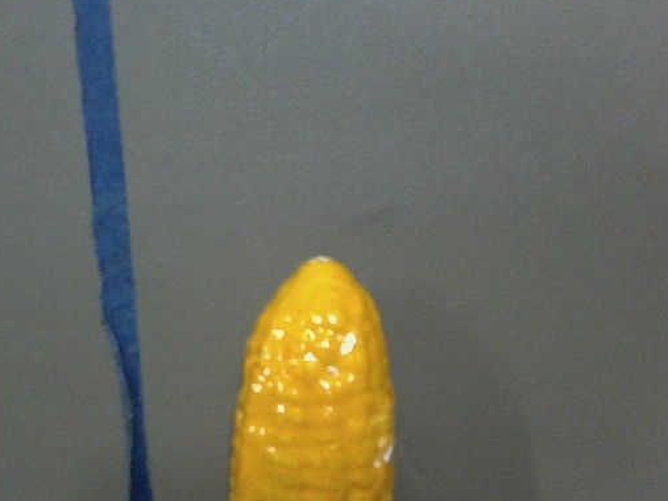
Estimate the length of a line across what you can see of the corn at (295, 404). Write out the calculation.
True span: about 3.4 cm
Endpoints: (237, 404), (393, 404)
Span in pixels = 393 - 237 = 156 px
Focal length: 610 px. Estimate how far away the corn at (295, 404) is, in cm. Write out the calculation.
Distance from the camera = focal length * true span / span in pixels = 610 * 3.4 / 156 = 13.3 cm
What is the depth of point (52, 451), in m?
0.173
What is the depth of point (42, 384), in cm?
17.2
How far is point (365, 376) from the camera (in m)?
0.128
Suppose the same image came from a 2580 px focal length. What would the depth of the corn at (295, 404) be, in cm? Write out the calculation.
Distance from the camera = focal length * true span / span in pixels = 2580 * 3.4 / 156 = 56.2 cm
